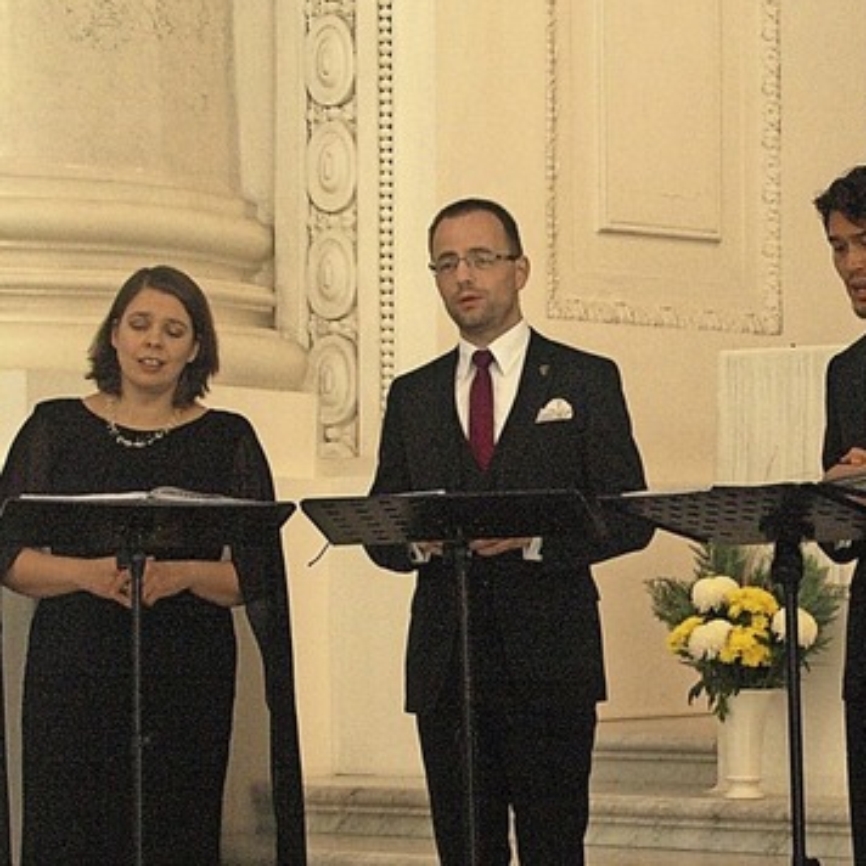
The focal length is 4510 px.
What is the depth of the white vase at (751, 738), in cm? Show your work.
Endpoints: (754, 689), (733, 800)
Actual size ≈ 31.7 cm
Size in pixels = √((754 - 733)² + (800 - 689)²) = 113 px
Distance = focal length × actual size / size in pixels = 4510 × 31.7 / 113 = 1265.2 cm
